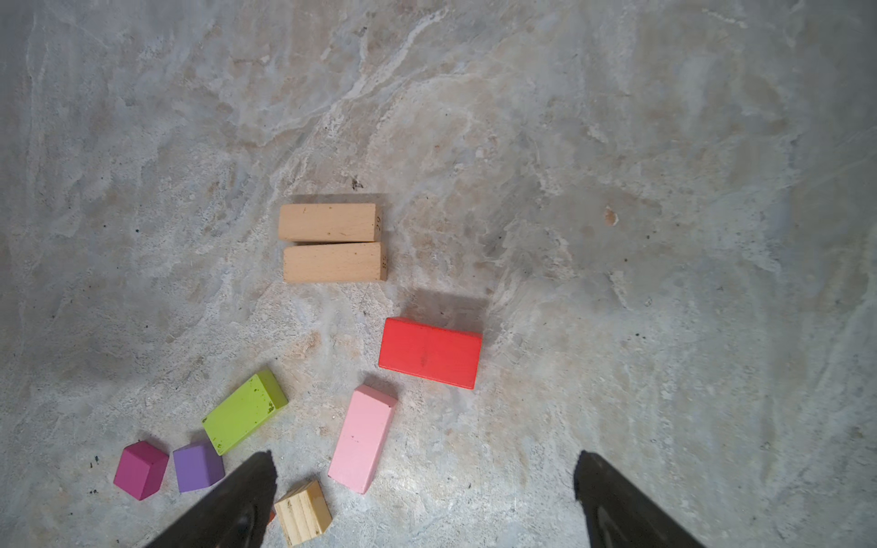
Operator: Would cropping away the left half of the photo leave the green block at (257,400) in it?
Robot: no
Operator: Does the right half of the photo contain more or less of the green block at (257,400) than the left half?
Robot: less
